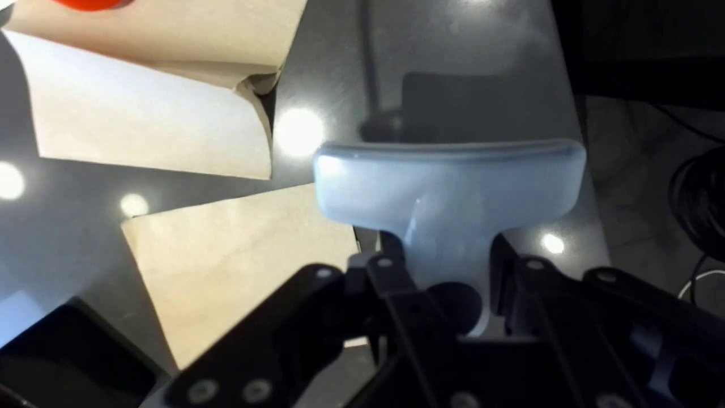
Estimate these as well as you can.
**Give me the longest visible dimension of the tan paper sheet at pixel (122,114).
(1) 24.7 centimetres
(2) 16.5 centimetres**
2

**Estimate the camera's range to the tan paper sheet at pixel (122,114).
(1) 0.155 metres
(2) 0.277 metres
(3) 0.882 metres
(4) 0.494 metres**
2

